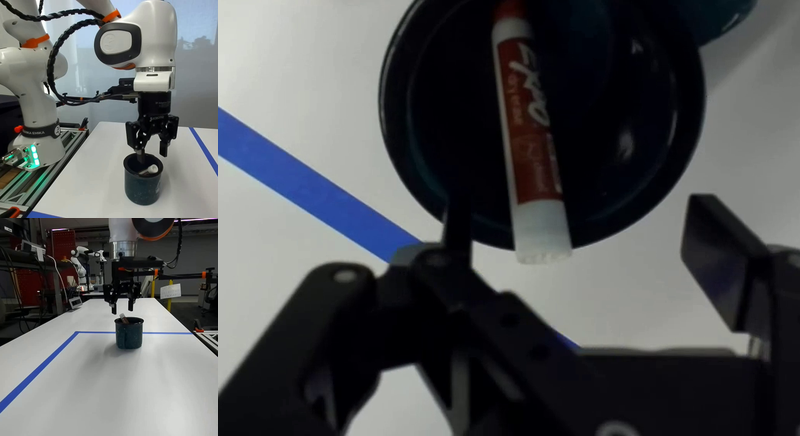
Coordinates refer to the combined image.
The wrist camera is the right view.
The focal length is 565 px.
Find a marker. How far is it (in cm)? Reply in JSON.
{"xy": [528, 128], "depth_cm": 19.5}
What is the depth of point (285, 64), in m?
0.264
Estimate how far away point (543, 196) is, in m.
0.184
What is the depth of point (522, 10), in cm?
21.8
